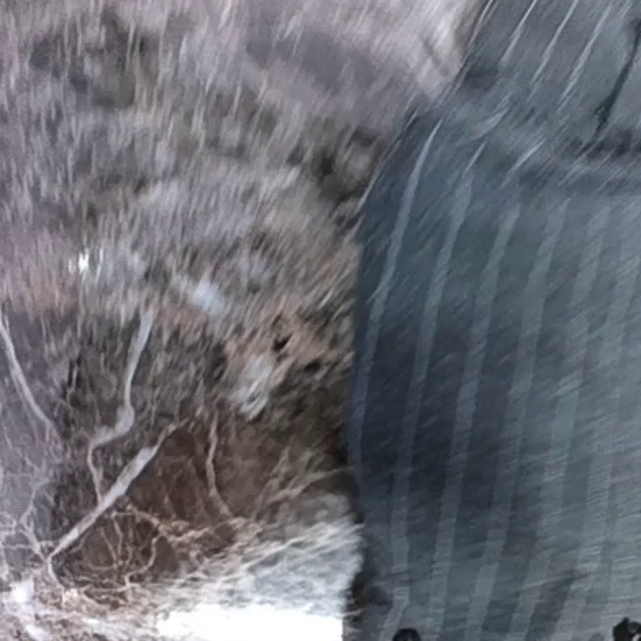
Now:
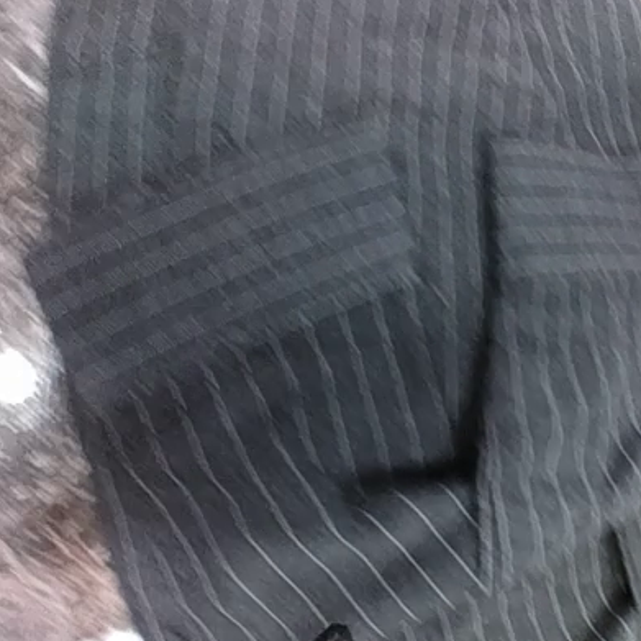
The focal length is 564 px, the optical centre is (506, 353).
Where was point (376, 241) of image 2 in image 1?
out of view
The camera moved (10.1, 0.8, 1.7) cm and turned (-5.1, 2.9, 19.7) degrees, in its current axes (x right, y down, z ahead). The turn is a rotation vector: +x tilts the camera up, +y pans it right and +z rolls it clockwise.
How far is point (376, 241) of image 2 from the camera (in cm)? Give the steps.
Same point in image 1: out of view, so can't triangulate
Depth ≈ 16.9 cm
